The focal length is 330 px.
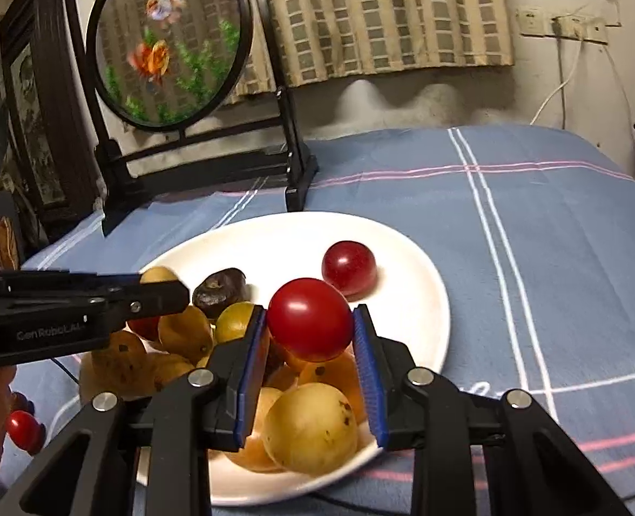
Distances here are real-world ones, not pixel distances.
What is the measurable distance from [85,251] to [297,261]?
375 mm

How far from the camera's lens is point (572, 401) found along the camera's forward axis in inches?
4.88

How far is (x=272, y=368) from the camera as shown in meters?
0.172

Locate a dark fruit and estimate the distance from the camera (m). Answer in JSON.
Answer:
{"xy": [220, 291], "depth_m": 0.242}

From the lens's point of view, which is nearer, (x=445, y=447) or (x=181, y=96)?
(x=445, y=447)

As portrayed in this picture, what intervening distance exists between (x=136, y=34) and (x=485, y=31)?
2.706ft

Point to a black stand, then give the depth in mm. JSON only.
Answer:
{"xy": [176, 40], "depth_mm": 363}

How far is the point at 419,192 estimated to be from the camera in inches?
13.49

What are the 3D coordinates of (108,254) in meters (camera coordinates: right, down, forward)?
(-0.288, 0.000, 0.395)

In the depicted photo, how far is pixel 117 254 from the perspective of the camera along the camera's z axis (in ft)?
1.268

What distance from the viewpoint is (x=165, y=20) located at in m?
0.344

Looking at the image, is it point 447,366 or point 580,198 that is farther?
point 580,198

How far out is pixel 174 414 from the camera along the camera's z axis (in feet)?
0.213

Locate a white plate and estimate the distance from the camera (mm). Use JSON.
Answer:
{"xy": [419, 289], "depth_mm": 205}

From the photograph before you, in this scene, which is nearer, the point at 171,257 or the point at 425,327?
the point at 425,327

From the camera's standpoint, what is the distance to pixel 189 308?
0.204 meters

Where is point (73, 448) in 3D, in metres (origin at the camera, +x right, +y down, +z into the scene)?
(-0.053, 0.044, 0.050)

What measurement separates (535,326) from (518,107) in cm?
95.0

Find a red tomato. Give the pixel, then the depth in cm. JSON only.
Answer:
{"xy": [309, 318], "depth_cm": 11.1}

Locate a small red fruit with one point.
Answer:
(22,429)

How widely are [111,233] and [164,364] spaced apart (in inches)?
15.10

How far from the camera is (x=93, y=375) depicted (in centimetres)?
17.0

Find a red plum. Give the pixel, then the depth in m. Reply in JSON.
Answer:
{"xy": [349, 267], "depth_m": 0.227}
